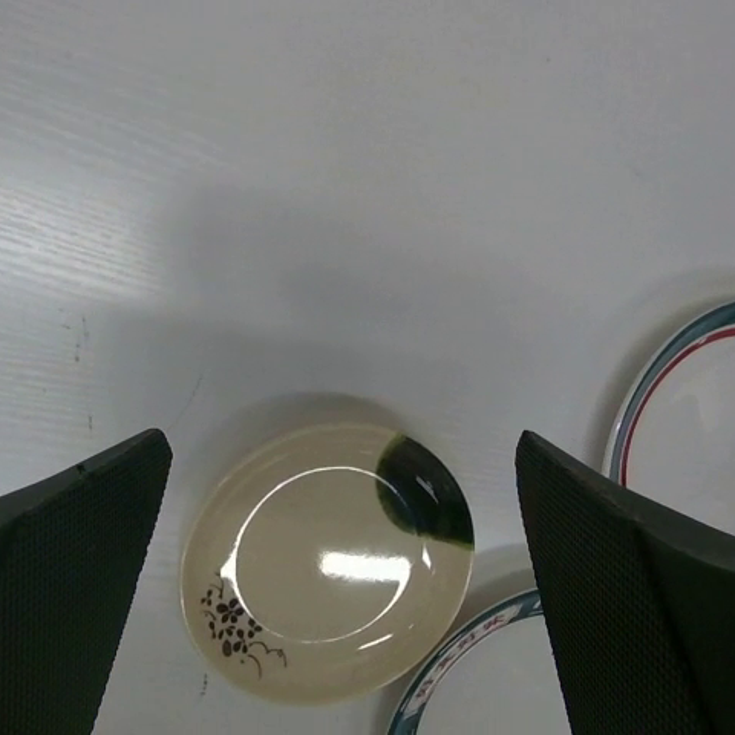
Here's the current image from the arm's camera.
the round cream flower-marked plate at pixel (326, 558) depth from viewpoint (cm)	30.8
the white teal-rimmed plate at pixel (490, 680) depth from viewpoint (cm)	35.1
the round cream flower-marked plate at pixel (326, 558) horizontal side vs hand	left
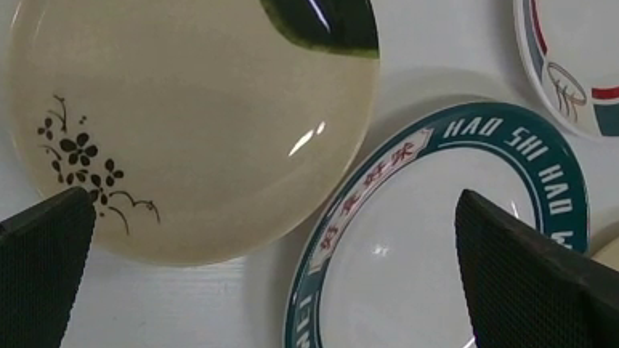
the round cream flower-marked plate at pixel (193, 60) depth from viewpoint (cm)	24.8
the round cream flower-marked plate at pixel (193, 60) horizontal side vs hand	left
